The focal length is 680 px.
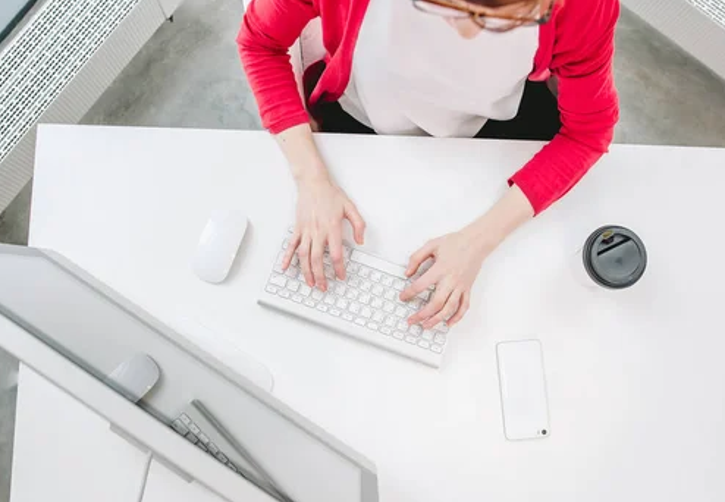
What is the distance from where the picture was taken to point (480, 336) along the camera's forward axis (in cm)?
95

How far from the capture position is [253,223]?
98 centimetres

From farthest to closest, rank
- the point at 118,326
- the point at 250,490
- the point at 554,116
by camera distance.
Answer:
the point at 554,116
the point at 118,326
the point at 250,490

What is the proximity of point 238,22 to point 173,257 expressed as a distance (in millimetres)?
982

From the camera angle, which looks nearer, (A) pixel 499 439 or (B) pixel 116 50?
(A) pixel 499 439

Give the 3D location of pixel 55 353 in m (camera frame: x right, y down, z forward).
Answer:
(-0.28, 0.09, 0.62)

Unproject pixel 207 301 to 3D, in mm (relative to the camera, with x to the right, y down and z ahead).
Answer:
(-217, 71, 955)

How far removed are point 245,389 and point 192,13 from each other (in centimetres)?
128

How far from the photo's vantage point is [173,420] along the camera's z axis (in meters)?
0.71

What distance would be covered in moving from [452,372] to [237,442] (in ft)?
1.11

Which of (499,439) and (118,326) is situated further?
(499,439)

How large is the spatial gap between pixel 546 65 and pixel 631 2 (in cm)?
91

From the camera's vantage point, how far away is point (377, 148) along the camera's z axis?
1.00 m

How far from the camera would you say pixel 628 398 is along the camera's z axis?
37.3 inches

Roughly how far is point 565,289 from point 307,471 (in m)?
0.45

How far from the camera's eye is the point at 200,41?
1.74m

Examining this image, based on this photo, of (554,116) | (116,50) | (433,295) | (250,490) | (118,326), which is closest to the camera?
(250,490)

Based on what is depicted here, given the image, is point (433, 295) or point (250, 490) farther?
point (433, 295)

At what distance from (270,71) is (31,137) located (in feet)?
2.29

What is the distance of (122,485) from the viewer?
0.89m

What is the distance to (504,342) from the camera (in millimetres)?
950

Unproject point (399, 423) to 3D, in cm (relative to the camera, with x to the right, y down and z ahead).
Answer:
(5, 23, 93)

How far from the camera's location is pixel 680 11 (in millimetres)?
1546
